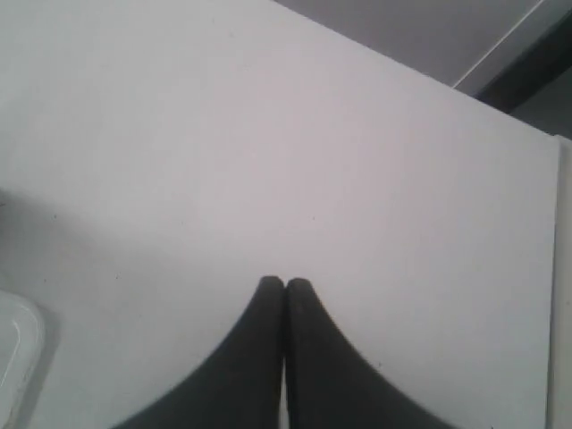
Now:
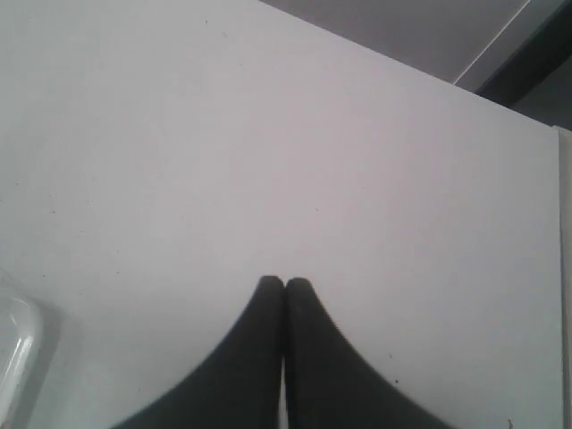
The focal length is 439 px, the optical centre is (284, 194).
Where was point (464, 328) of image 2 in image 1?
[455, 338]
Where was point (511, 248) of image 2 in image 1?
[505, 259]
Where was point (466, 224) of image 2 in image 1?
[461, 234]
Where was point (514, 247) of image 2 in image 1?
[508, 257]
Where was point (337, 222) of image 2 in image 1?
[334, 230]
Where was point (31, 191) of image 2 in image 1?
[32, 195]
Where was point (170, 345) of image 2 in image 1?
[167, 351]
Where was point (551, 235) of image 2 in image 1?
[546, 246]
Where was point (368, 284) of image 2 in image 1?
[363, 293]
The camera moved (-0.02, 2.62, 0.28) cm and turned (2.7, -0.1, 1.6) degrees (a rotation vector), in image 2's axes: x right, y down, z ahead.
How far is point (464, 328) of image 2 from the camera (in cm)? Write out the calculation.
Match in image 1: (455, 338)
Lens distortion: small
With the camera's turn undone = (455, 338) rotated by (-2.7, 0.1, -1.6) degrees = (463, 356)
Disparity in y = 356 - 328 = 28 px
Pixels from centre = 356 - 194 = 162 px
Depth = (focal length * move down - pixels from centre * move ahead) / disparity = (439 * 2.62 - 162 * 0.28) / 28 = (1150.18 - 45.36) / 28 = 1104.82 / 28 = 39.5 cm
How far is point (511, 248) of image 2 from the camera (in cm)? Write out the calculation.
Match in image 1: (505, 259)
Lens distortion: small
With the camera's turn undone = (505, 259) rotated by (-2.7, 0.1, -1.6) degrees = (510, 274)
Disparity in y = 274 - 248 = 26 px
Pixels from centre = 274 - 194 = 80 px
Depth = (focal length * move down - pixels from centre * move ahead) / disparity = (439 * 2.62 - 80 * 0.28) / 26 = (1150.18 - 22.4) / 26 = 1127.78 / 26 = 43.4 cm
